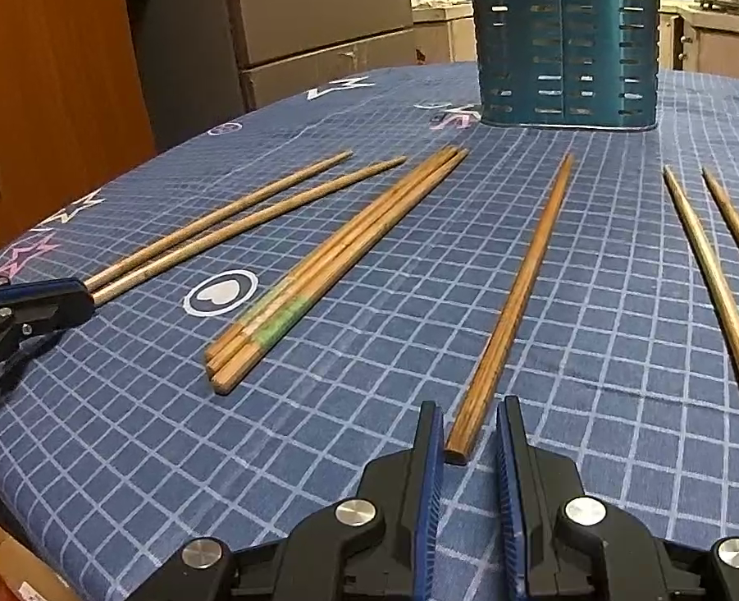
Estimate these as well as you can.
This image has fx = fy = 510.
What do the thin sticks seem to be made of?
They seem to be made of wood or bamboo.

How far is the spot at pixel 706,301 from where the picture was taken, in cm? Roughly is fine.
It's about 15 centimetres away.

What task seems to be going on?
Grippers seem to be picking up and sorting chopsticks, perhaps to put them in the basket.

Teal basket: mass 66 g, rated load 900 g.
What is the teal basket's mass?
66 g

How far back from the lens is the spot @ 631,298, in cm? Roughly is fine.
Somewhere near 16 centimetres.

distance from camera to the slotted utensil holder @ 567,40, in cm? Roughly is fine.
Roughly 32 centimetres.

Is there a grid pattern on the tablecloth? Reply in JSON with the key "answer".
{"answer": "yes"}

